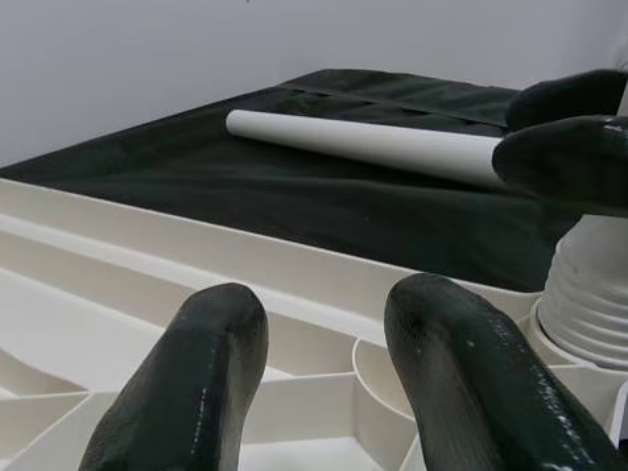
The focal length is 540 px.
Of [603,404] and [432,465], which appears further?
[603,404]

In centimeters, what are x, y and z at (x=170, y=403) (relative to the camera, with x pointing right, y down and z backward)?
(-1.7, 1.9, -6.0)

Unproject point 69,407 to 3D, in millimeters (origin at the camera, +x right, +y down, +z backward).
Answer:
(-82, 58, -171)

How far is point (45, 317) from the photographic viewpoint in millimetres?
255

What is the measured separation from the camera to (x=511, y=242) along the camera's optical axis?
0.307 metres

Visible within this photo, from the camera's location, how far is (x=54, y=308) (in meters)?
0.262

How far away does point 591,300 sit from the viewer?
182mm

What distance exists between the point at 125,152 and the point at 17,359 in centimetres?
31.6

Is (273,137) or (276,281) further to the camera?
(273,137)

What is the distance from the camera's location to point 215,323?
0.253ft

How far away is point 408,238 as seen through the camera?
1.055ft

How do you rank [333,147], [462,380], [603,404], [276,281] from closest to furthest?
[462,380]
[603,404]
[276,281]
[333,147]

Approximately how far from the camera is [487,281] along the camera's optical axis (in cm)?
27.3

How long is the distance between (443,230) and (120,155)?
1.047ft

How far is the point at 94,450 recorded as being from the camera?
5.9cm

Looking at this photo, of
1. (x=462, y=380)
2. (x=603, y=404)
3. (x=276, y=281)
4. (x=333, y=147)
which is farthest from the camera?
(x=333, y=147)

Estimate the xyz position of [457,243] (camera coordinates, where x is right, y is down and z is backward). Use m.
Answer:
(0.082, 0.005, -0.312)

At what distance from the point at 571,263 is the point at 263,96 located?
1.938ft

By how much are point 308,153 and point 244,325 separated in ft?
1.266

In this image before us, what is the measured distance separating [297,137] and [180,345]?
392mm

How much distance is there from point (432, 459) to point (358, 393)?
0.101 meters

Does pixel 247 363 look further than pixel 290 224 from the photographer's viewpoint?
No

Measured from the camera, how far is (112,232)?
12.19 inches
